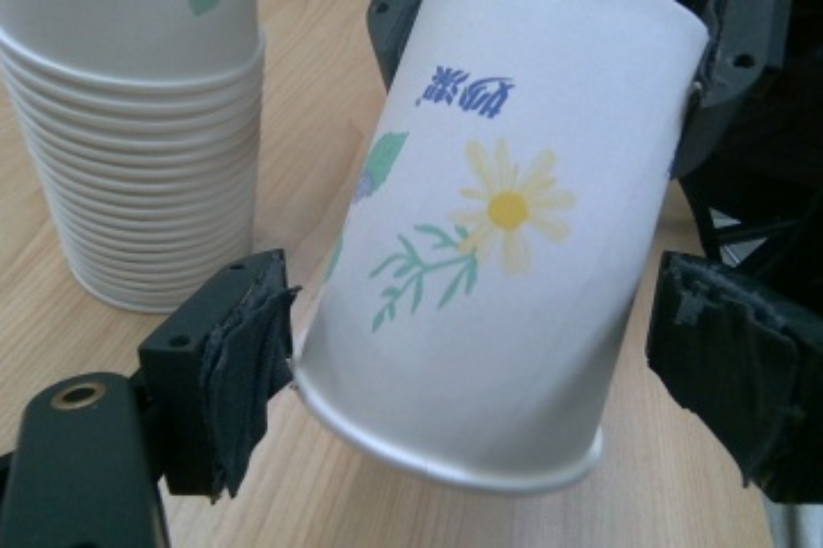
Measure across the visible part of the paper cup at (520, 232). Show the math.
Actual span ≈ 5.5 cm
Opposite edges: (358, 190), (644, 264)
Apparent span = sqrt((644 - 358)^2 + (264 - 190)^2) = 295 px
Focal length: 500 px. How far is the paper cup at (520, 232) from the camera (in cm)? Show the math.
Distance = focal length * actual span / apparent span = 500 * 5.5 / 295 = 9.3 cm
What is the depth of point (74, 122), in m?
0.132
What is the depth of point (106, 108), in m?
0.129
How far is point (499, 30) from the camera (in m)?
0.088
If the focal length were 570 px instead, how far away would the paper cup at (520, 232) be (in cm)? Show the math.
Distance = focal length * actual span / apparent span = 570 * 5.5 / 295 = 10.6 cm
